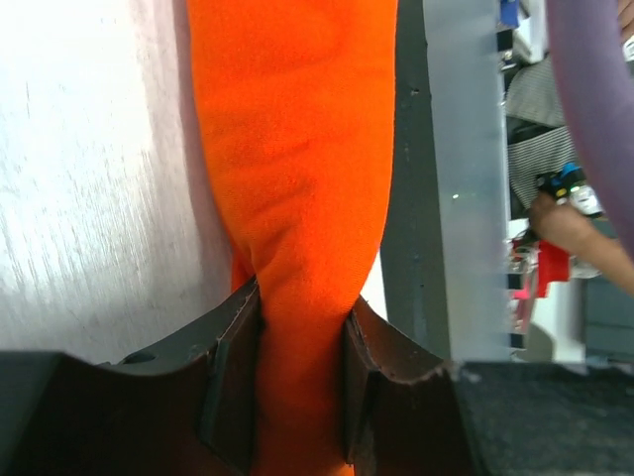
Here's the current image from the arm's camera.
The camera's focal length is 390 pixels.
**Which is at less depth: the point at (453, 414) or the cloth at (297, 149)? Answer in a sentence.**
Of the cloth at (297, 149) and the point at (453, 414), the one nearer the lens is the point at (453, 414).

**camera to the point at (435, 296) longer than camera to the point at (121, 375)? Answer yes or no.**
yes

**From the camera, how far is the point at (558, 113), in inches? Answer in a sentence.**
Measured from the camera, the point at (558, 113) is 31.5 in away.

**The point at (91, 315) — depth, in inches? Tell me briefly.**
The depth of the point at (91, 315) is 4.2 in.

